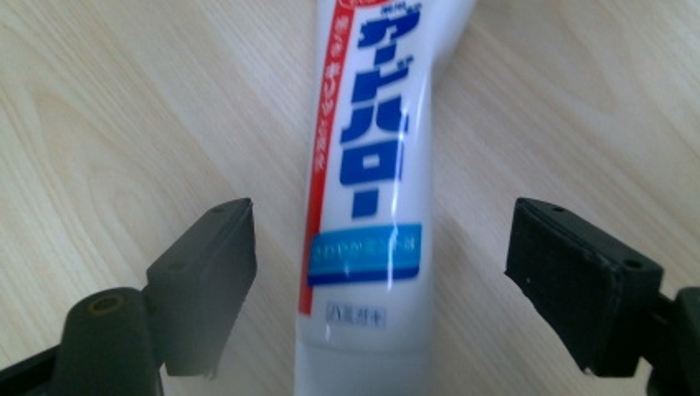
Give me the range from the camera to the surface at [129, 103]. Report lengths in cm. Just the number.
13.8
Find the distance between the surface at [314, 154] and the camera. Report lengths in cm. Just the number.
10.8
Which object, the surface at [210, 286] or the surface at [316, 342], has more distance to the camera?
surface at [316, 342]
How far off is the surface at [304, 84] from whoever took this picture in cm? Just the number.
13.9
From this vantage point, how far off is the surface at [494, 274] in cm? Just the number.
12.9
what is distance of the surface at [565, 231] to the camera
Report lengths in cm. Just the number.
7.5
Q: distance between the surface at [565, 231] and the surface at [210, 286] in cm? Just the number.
7.3
